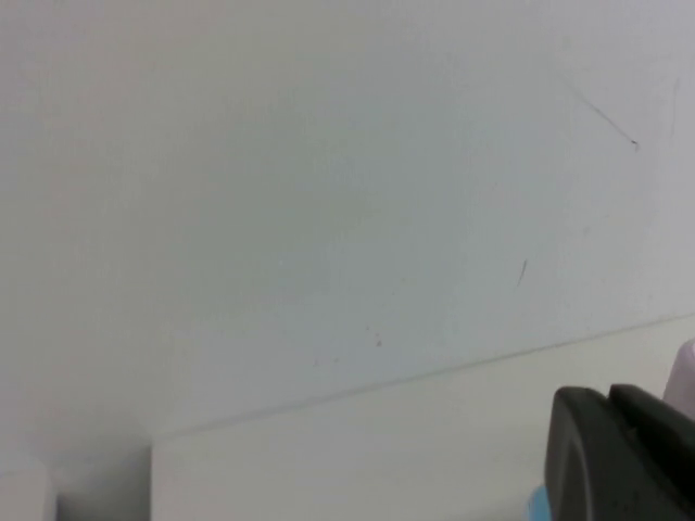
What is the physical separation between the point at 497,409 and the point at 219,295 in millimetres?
270

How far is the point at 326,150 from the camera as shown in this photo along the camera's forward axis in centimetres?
53.1

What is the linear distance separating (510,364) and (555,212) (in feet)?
0.523

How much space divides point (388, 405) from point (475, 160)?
0.241m

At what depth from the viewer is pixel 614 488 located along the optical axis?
7.8 cm

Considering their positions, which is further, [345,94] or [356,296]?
[356,296]

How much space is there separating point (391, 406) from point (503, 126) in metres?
0.274

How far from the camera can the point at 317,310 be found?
0.594 metres

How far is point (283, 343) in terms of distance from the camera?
1.964 feet

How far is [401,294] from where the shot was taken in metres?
0.611

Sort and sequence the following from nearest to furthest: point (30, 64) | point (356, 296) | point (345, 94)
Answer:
point (30, 64)
point (345, 94)
point (356, 296)

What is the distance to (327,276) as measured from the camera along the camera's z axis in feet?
1.909

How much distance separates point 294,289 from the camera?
0.579 m

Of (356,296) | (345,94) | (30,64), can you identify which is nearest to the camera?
(30,64)

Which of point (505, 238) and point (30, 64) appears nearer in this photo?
point (30, 64)

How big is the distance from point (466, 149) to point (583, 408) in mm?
487

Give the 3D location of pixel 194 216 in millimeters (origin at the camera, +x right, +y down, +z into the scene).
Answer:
(-119, -43, 527)

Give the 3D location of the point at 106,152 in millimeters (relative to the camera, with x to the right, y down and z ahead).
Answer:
(-175, -87, 487)

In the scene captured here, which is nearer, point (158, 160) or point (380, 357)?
point (158, 160)

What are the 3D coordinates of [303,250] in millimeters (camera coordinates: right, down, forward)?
(-34, -17, 565)

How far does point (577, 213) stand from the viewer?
24.62 inches

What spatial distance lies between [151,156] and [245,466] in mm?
268

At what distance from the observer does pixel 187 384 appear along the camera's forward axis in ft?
1.934
